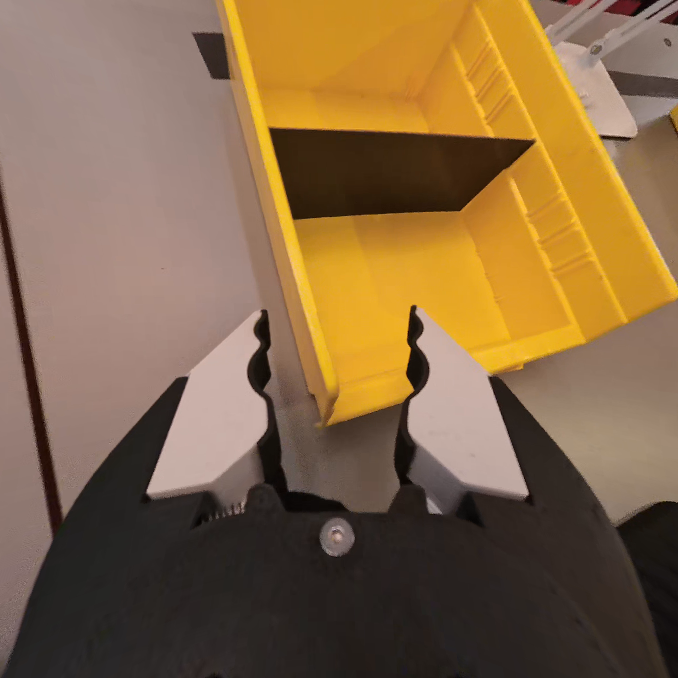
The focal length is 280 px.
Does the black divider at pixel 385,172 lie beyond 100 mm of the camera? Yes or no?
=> yes
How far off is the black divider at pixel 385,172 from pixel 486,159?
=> ~81 mm
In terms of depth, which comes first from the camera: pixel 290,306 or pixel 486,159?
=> pixel 290,306
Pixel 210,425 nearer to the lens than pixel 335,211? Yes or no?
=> yes
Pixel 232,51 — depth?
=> ~138 mm
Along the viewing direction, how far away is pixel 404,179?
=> ~209 mm
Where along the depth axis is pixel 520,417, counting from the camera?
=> ~76 mm
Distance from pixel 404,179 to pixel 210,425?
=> ~211 mm
